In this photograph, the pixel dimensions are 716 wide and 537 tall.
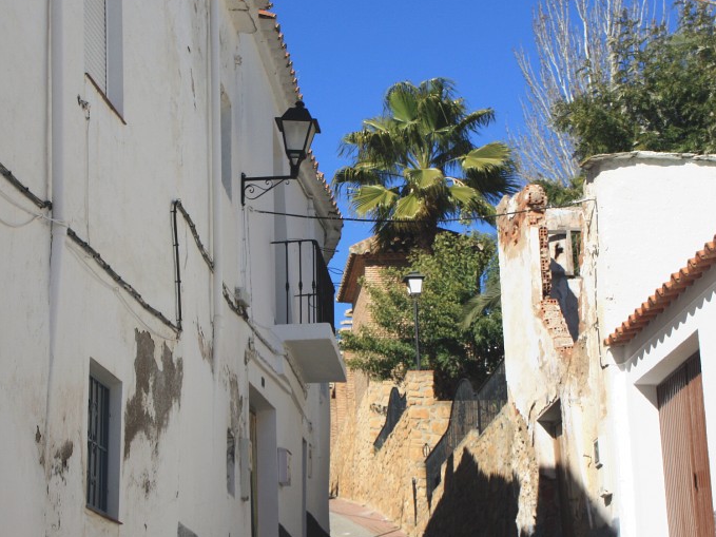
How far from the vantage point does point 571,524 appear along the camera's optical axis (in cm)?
1736

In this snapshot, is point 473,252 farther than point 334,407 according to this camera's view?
No

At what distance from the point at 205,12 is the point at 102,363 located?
525cm

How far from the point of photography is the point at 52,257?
748 cm

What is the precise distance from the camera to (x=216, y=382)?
11.7 meters

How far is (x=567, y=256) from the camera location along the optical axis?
82.3 ft

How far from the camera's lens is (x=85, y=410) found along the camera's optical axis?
312 inches

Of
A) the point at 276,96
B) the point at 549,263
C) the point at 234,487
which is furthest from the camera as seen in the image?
the point at 549,263

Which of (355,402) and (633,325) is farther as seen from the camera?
(355,402)

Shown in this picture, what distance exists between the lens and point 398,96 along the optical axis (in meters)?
32.3

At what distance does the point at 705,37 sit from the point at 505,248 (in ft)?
19.9

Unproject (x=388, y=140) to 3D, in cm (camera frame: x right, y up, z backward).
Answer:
(72, 303, -3161)

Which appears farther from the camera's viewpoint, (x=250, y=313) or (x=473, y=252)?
(x=473, y=252)

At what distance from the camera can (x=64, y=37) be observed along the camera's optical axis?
7940mm

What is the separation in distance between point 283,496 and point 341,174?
1671cm

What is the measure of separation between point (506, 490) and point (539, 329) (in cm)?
273

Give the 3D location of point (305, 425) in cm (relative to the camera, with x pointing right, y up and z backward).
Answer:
(-76, -226, -1908)

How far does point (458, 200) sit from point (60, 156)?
934 inches

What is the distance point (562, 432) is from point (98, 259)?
10.8 metres

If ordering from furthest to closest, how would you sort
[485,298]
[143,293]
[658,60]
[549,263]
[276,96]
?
[485,298] → [658,60] → [549,263] → [276,96] → [143,293]

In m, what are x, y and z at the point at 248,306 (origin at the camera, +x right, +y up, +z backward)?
(-1.13, -0.39, -13.64)

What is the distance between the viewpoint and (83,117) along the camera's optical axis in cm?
824

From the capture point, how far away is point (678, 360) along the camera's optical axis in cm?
1367
